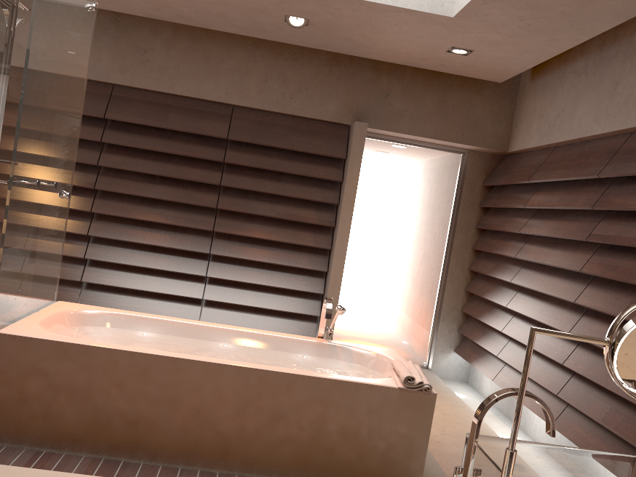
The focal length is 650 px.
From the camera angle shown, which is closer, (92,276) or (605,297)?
(605,297)

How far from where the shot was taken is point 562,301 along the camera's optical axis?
4166mm

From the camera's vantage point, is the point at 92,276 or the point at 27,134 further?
the point at 92,276

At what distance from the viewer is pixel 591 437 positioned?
138 inches

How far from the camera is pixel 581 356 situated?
3753 millimetres

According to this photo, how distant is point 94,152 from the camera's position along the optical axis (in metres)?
5.18

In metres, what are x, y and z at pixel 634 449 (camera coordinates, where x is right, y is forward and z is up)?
(1.56, 3.18, -1.04)

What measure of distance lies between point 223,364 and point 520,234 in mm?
2972

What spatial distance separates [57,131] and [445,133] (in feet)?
10.7

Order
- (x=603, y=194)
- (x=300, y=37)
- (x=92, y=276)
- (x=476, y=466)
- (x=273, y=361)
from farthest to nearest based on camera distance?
(x=92, y=276) → (x=300, y=37) → (x=603, y=194) → (x=273, y=361) → (x=476, y=466)

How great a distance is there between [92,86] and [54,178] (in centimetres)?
216

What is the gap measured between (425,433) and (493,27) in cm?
241

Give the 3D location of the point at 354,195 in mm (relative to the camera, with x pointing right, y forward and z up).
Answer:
(293, 5164, 345)

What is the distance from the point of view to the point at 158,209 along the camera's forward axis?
525 cm

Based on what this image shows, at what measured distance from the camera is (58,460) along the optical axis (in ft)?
9.10

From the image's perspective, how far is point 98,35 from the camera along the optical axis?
16.9 ft

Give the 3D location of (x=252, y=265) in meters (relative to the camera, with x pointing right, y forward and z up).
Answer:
(-0.54, 5.37, -0.22)

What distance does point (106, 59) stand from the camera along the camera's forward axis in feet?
17.0

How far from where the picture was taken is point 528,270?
4.68 metres

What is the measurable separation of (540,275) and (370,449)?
2.10 metres

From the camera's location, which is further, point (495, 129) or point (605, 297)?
point (495, 129)

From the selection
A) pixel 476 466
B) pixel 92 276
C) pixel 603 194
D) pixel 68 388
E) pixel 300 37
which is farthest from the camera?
pixel 92 276

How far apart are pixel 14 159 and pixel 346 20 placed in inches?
92.2
